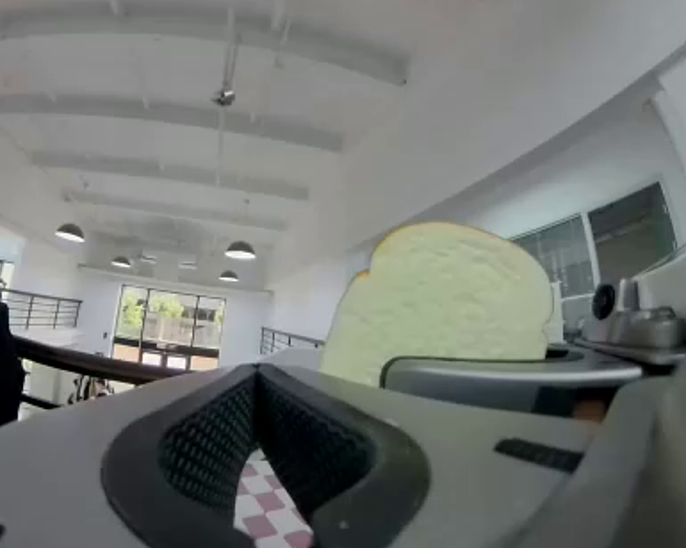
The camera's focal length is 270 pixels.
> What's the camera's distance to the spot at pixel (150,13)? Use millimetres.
1070 mm
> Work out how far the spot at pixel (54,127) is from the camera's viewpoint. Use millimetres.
1721 mm
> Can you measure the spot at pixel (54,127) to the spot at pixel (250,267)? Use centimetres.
452.8 cm
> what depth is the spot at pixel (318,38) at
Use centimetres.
163.6 cm
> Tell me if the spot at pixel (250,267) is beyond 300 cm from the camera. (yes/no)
Yes
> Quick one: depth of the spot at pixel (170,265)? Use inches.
195.7 in
